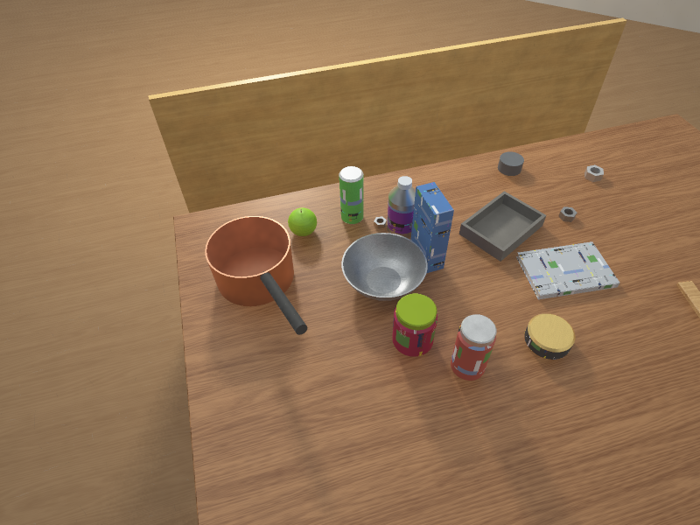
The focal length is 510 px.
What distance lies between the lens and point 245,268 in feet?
3.598

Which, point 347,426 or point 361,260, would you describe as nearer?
point 347,426

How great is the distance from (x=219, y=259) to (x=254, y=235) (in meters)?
0.091

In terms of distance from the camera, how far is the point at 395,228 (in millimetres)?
1134

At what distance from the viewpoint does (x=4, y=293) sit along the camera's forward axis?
1846 mm

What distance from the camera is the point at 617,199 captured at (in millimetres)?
1217

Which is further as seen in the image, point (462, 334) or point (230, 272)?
point (230, 272)

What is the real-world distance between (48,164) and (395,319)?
84.06 inches

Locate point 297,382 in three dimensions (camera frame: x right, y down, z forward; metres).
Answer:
(-0.094, 0.218, 0.918)

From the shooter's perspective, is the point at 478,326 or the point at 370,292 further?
the point at 370,292

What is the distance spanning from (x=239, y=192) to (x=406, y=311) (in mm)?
921

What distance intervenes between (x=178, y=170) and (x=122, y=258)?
626 mm

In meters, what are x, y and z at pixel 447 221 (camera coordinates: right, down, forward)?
(0.188, -0.079, 0.977)

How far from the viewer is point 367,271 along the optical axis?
1081 mm

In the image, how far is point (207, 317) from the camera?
101.9cm

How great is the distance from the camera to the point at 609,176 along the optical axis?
1.275 m

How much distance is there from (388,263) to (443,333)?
0.202 m

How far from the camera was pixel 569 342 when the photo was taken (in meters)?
0.920

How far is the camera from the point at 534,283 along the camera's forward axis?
1.036 metres

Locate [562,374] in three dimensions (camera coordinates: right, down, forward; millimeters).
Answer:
(384, 204, 916)

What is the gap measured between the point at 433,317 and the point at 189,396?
1.499 feet
